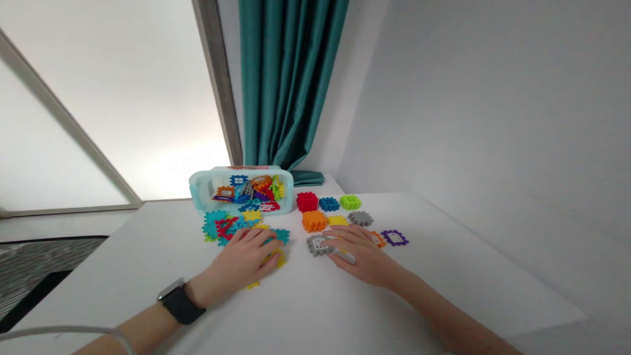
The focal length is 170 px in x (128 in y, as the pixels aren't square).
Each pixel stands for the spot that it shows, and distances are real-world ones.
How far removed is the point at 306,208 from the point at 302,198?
41 mm

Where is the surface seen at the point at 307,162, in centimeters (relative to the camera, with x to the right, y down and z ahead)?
(-5.9, -14.8, 131.1)

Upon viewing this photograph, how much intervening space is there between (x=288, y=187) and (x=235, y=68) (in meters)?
0.782

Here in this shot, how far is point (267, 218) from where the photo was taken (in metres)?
0.463

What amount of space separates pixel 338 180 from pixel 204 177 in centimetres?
93.1

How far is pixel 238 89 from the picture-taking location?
2.607 feet

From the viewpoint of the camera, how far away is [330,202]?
541mm

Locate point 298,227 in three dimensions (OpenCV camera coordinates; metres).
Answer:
(-0.045, 0.175, 0.458)

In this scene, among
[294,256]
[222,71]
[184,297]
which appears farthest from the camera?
[222,71]

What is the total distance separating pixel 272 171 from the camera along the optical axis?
0.448m

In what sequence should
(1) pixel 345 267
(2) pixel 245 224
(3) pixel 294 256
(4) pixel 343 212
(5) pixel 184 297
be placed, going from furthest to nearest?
(4) pixel 343 212, (2) pixel 245 224, (3) pixel 294 256, (1) pixel 345 267, (5) pixel 184 297

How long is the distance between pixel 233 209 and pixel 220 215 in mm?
38

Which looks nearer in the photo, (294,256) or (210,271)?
(210,271)

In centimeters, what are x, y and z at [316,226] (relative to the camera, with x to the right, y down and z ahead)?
(0.0, 16.2, 43.3)

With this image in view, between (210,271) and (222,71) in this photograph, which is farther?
(222,71)

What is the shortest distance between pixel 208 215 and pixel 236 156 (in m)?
0.729

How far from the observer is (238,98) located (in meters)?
0.820

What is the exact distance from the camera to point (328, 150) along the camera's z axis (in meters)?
1.186

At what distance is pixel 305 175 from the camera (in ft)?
3.937

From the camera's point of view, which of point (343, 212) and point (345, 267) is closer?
point (345, 267)

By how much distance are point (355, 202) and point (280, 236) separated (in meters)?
0.256

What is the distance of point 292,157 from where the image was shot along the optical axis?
111.6 cm

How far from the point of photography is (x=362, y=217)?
1.600ft
